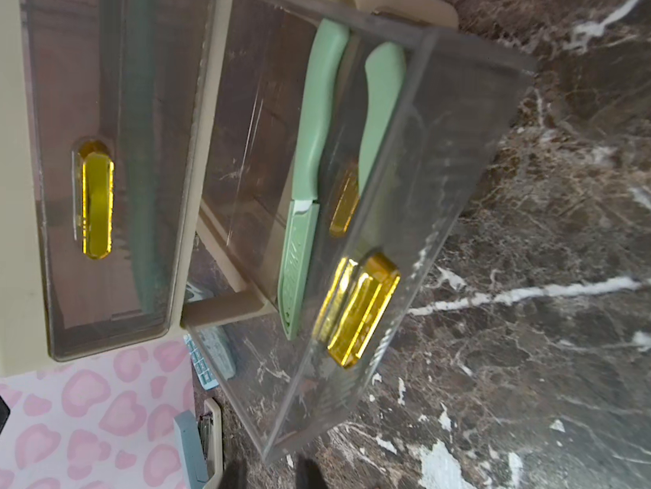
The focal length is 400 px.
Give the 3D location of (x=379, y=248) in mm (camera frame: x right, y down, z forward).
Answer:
(18, 2, 148)

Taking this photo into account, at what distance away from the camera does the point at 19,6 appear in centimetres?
11.5

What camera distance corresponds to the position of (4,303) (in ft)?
0.53

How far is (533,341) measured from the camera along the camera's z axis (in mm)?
245

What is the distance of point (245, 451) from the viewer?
52.7 centimetres

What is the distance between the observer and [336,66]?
21.2cm

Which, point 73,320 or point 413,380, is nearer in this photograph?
point 73,320

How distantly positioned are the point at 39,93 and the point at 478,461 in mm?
309

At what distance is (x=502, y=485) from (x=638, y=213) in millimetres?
168

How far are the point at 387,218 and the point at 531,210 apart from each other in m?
0.13

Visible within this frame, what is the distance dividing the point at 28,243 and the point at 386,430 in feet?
0.94

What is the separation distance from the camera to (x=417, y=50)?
110 mm

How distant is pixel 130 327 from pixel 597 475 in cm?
26.2

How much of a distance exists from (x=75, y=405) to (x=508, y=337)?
628mm

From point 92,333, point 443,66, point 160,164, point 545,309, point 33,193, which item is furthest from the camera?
point 545,309

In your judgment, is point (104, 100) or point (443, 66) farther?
point (104, 100)

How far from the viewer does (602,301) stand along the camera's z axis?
21.9 centimetres

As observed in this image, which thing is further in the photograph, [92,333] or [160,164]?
[92,333]

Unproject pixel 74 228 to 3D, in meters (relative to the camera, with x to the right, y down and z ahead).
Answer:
(-0.112, -0.007, 0.162)

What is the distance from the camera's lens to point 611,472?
0.731ft

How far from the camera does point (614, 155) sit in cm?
21.1

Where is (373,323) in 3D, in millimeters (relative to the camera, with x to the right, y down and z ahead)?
(17, 29, 159)

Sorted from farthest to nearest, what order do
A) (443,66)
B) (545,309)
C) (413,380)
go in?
(413,380)
(545,309)
(443,66)
